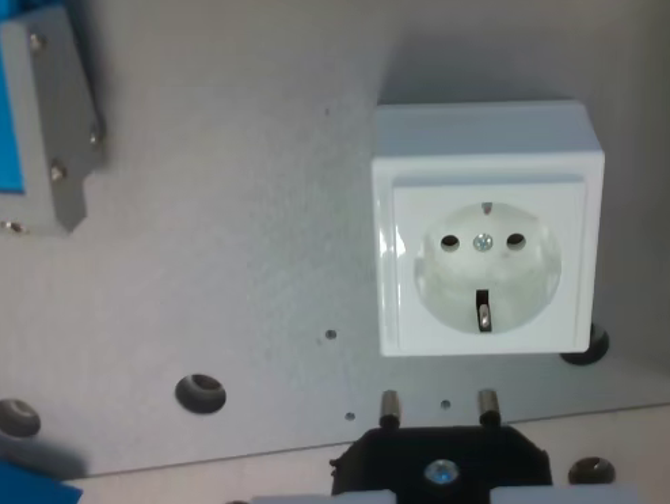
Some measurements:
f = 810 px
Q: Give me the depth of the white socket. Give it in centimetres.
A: around 21.1 cm
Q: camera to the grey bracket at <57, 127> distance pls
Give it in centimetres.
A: around 22.4 cm
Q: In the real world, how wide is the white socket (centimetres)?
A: around 5.9 cm
